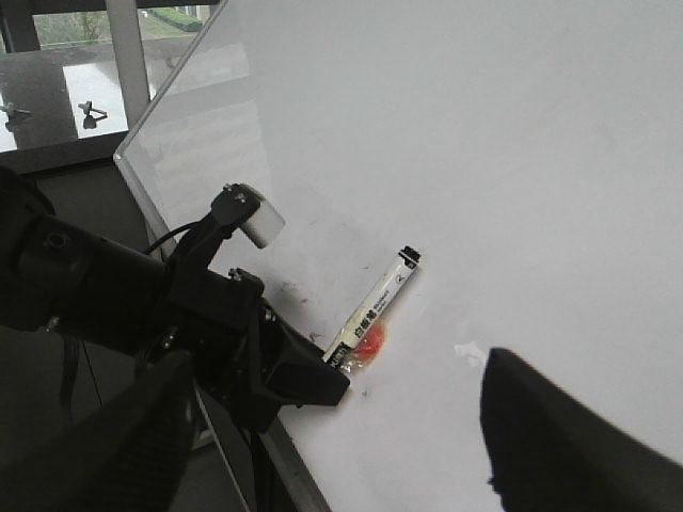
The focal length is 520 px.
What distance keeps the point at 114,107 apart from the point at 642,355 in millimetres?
967

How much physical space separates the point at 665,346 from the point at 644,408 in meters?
0.03

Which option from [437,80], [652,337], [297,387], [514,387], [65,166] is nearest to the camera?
[514,387]

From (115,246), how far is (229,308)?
0.234 feet

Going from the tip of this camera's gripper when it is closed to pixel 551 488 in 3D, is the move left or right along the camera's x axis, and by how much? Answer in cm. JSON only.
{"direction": "right", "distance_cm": 3.2}

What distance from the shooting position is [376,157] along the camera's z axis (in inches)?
17.13

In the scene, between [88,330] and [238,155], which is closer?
[88,330]

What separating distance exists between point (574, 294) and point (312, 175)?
0.26m

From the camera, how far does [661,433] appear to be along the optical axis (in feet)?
0.80

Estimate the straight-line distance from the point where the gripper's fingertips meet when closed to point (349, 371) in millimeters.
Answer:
261

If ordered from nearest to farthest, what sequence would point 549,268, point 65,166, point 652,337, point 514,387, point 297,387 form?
point 514,387 < point 652,337 < point 549,268 < point 297,387 < point 65,166

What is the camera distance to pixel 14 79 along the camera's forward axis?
108.9 cm

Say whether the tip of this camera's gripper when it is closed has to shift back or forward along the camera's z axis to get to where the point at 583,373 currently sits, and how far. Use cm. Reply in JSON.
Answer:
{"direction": "forward", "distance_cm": 15.7}

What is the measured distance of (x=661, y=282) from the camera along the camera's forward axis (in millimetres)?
267

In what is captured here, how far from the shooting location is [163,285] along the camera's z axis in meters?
0.29

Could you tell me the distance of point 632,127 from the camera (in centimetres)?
30.6

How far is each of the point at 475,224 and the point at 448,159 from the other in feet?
0.20

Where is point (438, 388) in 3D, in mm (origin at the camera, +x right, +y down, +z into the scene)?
(57, 89, 324)

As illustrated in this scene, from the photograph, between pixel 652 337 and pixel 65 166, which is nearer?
pixel 652 337

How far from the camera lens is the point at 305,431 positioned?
14.88 inches

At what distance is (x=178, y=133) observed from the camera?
692 mm

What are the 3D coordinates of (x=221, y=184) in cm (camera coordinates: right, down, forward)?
(-13.7, -6.7, 57.7)

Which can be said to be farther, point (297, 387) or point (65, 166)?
point (65, 166)

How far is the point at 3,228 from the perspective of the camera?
0.823ft

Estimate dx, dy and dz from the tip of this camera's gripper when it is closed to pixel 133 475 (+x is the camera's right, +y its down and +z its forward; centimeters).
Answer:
(-3.3, 0.4, -3.6)

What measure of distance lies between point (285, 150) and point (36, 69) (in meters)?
0.93

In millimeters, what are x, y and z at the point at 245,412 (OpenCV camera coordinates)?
(-54, 91, 284)
